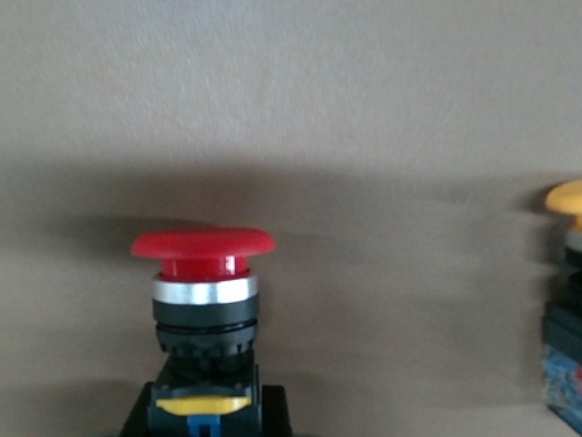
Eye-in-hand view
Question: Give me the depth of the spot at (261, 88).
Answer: The depth is 0.148 m.

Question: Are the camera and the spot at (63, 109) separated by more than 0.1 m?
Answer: yes

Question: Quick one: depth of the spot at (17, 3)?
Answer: The depth is 0.136 m.

